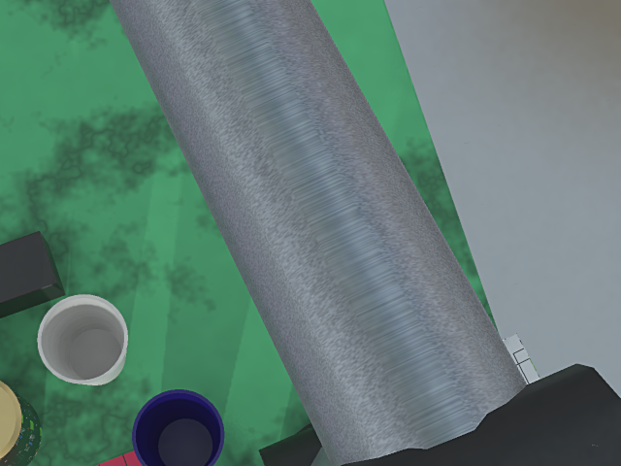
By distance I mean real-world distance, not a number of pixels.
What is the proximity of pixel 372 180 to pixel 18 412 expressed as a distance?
0.71 metres

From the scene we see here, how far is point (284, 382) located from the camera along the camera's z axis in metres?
1.41

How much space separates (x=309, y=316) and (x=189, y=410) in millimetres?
749

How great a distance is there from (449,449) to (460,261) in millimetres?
852

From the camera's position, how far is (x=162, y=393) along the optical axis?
1.32 meters

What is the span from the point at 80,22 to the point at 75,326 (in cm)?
28.8

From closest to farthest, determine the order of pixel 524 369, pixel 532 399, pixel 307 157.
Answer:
pixel 532 399
pixel 307 157
pixel 524 369

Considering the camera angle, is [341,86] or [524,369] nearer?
[341,86]

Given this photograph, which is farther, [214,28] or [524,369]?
[524,369]

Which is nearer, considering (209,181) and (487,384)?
(487,384)

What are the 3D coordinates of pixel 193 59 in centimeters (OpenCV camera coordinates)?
(-5.0, -7.5, 70.0)

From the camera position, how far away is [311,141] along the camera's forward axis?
26.16 inches

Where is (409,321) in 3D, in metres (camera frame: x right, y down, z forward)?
(0.038, 0.034, 0.620)

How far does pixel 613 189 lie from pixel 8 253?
0.95 meters

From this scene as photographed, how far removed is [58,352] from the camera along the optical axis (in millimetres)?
1377

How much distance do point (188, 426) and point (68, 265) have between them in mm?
179

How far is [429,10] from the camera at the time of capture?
83.86 inches

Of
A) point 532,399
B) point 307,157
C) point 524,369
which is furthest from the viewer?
point 524,369

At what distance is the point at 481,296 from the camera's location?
1.43 meters

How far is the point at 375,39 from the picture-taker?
148.3 centimetres

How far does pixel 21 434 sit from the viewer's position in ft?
4.28

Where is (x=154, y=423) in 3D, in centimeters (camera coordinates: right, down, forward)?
(-13.1, 16.0, 136.2)

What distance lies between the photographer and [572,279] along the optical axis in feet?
6.72
